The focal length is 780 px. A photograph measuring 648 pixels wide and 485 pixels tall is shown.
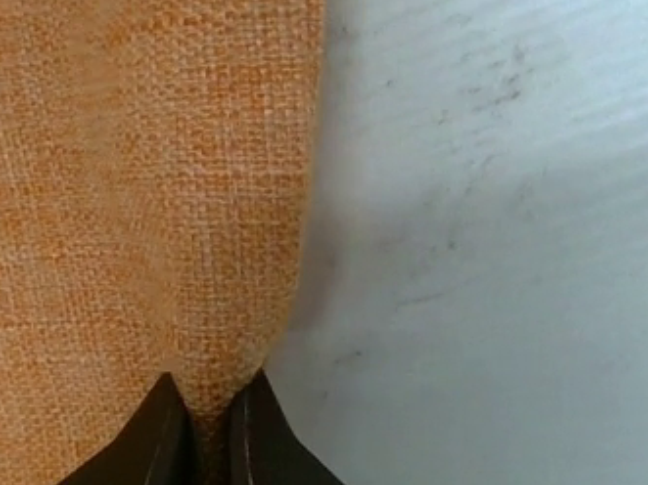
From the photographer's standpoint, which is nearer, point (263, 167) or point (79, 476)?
point (79, 476)

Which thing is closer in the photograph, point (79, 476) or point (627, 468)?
point (79, 476)

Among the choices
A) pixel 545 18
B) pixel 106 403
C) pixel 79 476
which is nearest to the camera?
pixel 79 476

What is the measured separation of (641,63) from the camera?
13.0cm

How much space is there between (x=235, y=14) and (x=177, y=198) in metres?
0.032

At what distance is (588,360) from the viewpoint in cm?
14.0

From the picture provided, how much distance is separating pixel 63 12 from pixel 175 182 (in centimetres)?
3.9

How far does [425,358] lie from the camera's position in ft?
0.483

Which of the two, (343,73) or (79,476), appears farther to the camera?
(343,73)

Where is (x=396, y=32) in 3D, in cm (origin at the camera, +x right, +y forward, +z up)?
(1.2, 13.8, 3.6)

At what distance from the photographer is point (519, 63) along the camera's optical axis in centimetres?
13.4

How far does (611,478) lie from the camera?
0.143 metres

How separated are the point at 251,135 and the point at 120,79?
26 millimetres

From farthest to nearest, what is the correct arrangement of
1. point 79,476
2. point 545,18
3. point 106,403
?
1. point 106,403
2. point 545,18
3. point 79,476

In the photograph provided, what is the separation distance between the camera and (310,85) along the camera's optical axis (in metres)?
0.132

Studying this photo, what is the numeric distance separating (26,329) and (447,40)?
0.100 m

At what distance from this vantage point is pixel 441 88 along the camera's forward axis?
0.453ft

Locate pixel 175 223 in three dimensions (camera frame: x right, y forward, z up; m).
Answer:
(-0.026, 0.134, 0.003)

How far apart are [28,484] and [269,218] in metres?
0.084

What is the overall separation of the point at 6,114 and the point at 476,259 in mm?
93

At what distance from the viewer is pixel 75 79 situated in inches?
5.55

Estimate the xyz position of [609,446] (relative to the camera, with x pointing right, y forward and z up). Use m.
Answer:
(0.051, 0.142, -0.037)

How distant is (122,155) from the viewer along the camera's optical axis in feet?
0.451
